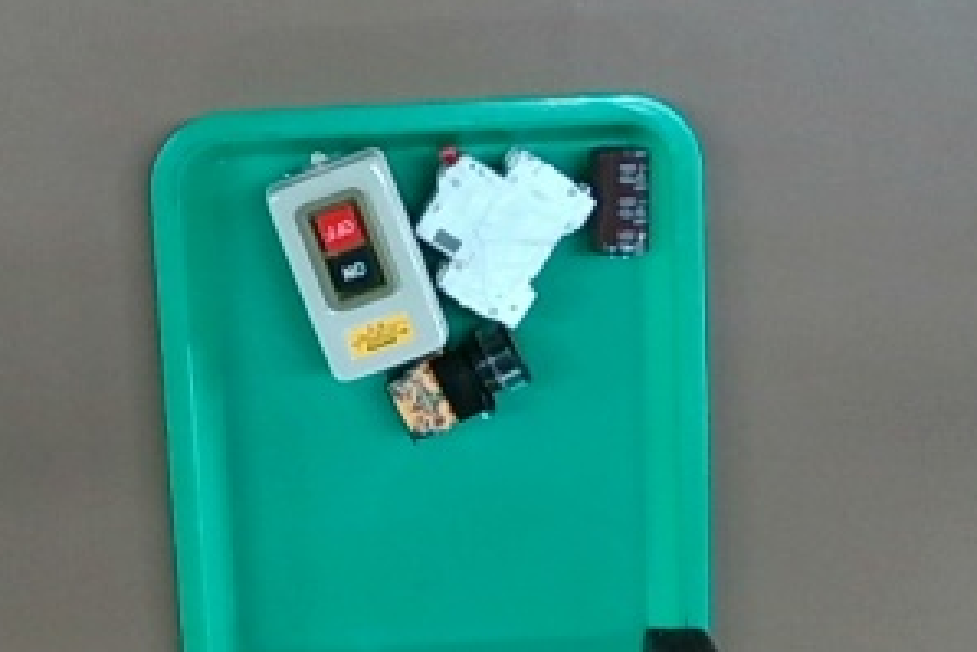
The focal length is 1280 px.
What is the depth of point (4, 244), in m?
0.634
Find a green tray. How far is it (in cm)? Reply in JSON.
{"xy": [391, 597], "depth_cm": 65.5}
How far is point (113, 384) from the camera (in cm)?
64.3
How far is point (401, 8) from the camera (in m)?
0.621
